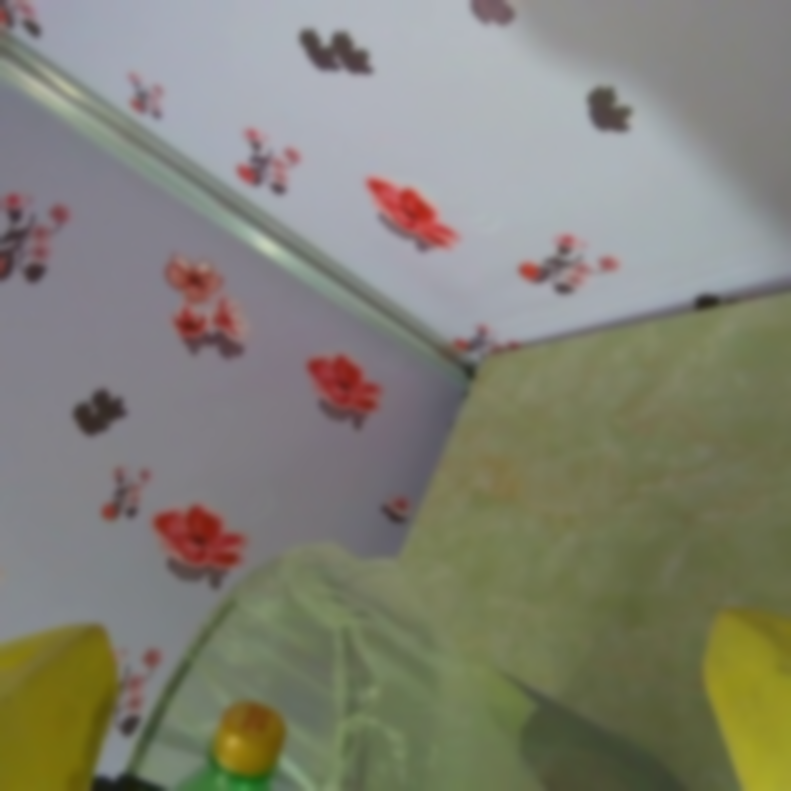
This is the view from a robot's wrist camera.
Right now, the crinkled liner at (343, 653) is 181 mm from the gripper tips.
